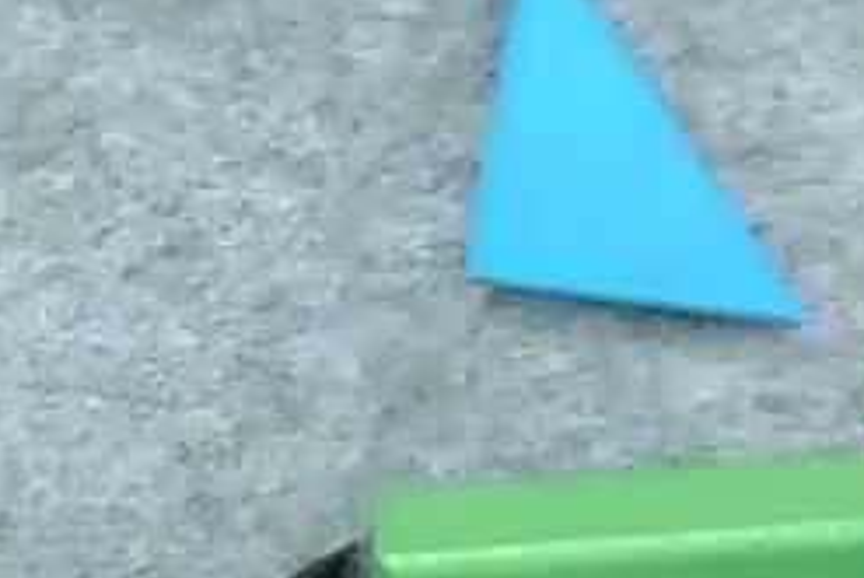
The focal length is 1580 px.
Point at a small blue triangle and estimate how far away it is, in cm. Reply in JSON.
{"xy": [596, 201], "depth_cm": 15.0}
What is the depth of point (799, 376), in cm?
16.9
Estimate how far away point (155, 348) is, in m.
0.167
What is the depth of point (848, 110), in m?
0.155
